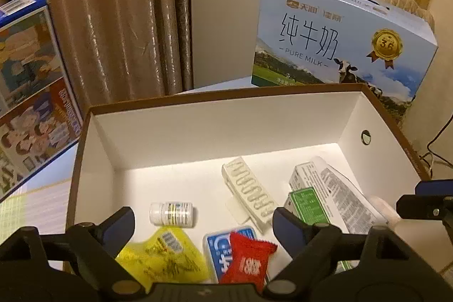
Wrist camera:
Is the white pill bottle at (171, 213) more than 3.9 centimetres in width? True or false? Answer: false
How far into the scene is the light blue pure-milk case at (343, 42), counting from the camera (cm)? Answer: around 32.6 centimetres
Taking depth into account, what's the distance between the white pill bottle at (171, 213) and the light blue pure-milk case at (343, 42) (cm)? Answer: around 32.9 centimetres
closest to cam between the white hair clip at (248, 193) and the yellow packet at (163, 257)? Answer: the yellow packet
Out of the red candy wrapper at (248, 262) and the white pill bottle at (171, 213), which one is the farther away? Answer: the white pill bottle
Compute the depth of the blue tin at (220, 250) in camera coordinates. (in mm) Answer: around 250 millimetres
